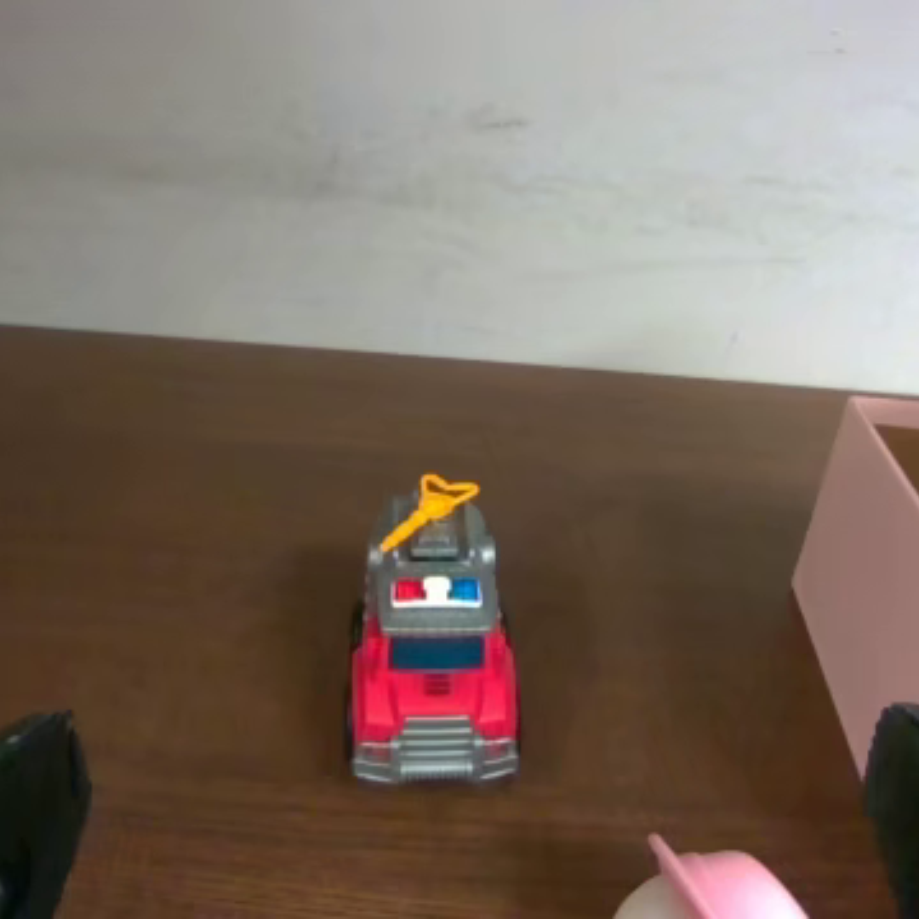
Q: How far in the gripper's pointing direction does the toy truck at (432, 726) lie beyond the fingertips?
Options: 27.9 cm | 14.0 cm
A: 14.0 cm
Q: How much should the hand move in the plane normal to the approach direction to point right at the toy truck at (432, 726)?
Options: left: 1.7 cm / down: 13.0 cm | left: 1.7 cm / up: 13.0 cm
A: left: 1.7 cm / down: 13.0 cm
